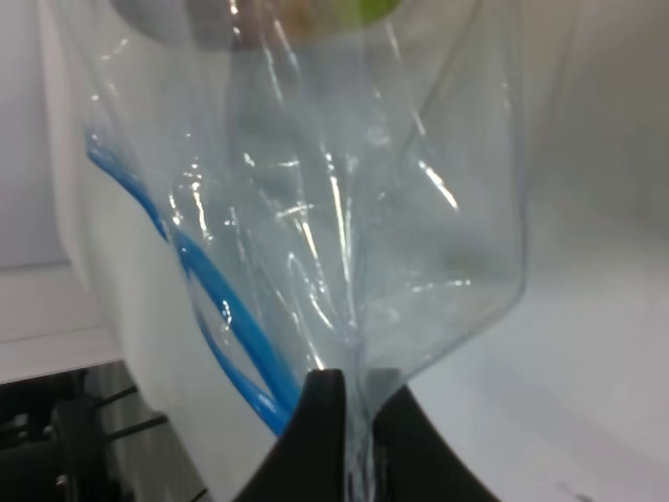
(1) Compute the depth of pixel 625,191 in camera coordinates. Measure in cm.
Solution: Looks like 13 cm.
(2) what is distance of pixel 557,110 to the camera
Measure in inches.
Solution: About 5 in from the camera.
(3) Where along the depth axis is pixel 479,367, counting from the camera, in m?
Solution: That's 0.17 m.
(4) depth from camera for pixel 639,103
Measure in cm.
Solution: About 12 cm.
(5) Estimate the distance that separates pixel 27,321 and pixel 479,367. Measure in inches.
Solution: That's roughly 44 in.
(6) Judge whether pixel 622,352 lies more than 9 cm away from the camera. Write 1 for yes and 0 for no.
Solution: 1
